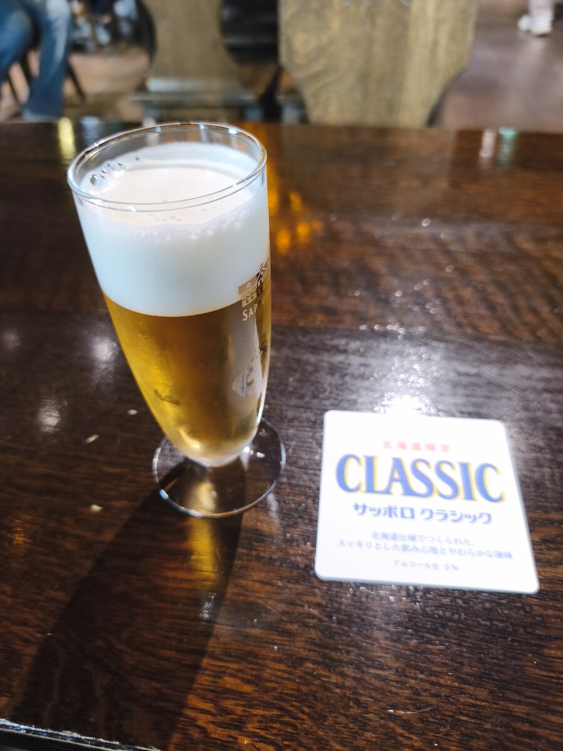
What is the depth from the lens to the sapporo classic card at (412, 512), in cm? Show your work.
Edges: (318, 504), (524, 504)
Physical size across the line of sight: about 9.9 cm
Size in the image = 524 - 318 = 206 px
Focal length: about 500 px
Distance = focal length * physical size / size in the image = 500 * 9.9 / 206 = 24.0 cm
